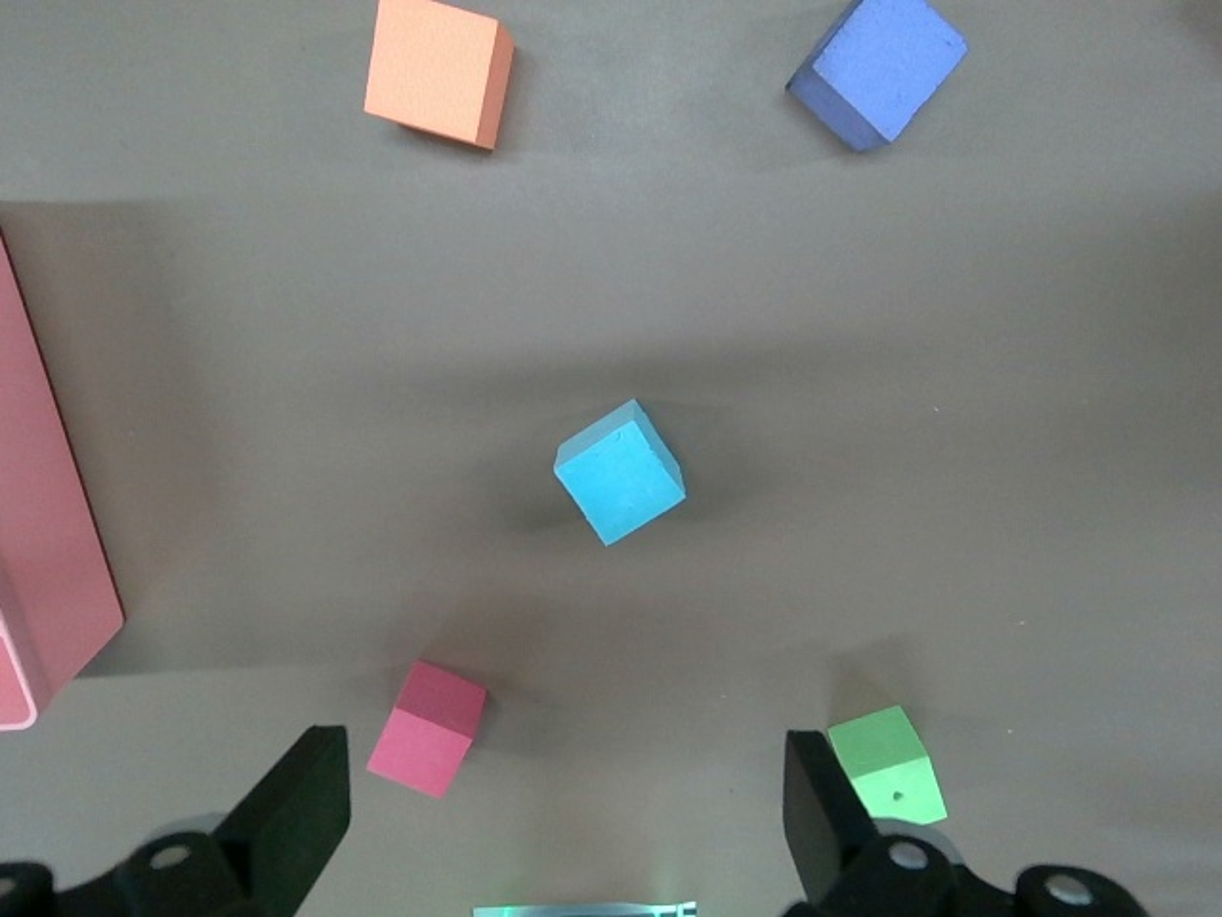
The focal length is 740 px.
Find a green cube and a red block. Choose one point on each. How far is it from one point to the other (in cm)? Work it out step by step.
Green cube: at (884, 759), depth ≈ 53.0 cm
Red block: at (426, 740), depth ≈ 51.4 cm
Difference in the image plane ≈ 32.6 cm
Depth difference = 53.0 - 51.4 = 1.6 cm
Straight-line distance = √(difference in the image plane² + depth difference²) = √(32.6² + 1.6²) = 32.6 cm
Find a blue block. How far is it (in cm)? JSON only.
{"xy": [888, 52], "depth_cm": 37.8}
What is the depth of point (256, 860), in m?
0.114
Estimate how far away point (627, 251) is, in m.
0.465
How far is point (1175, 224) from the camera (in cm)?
46.1
